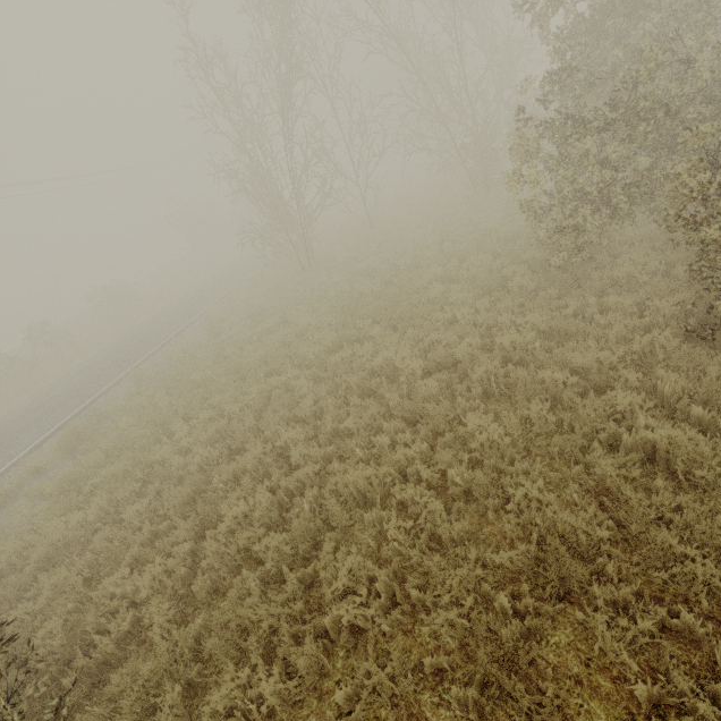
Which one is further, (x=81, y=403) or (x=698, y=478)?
(x=81, y=403)

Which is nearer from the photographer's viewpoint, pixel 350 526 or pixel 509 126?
pixel 350 526

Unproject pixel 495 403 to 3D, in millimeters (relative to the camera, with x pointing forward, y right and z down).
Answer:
(6379, 2382, 743)

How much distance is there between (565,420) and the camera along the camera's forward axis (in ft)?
17.6

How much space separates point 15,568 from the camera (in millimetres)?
7358

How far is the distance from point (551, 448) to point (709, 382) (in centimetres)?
205

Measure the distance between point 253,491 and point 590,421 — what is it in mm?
5391

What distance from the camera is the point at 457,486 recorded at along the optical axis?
5.14 m

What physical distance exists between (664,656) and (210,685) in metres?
4.63

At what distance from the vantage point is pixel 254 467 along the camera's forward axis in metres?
6.64

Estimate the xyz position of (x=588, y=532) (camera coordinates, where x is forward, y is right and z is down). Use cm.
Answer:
(366, 231, 173)

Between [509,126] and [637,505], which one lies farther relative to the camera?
[509,126]

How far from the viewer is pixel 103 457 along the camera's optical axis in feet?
30.2

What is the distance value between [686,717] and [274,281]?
18797mm

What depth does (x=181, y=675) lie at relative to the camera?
422cm

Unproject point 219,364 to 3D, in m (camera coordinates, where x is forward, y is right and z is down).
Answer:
(12.45, -4.84, 0.13)

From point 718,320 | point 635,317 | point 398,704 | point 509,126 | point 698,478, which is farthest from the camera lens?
point 509,126

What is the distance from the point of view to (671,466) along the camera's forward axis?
429 centimetres

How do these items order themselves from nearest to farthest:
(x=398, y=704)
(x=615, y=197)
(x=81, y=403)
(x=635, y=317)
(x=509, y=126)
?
(x=398, y=704)
(x=635, y=317)
(x=615, y=197)
(x=81, y=403)
(x=509, y=126)

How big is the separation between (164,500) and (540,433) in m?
6.88

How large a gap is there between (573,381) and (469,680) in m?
4.05

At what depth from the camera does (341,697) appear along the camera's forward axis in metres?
3.49

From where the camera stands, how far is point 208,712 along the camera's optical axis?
3629 millimetres
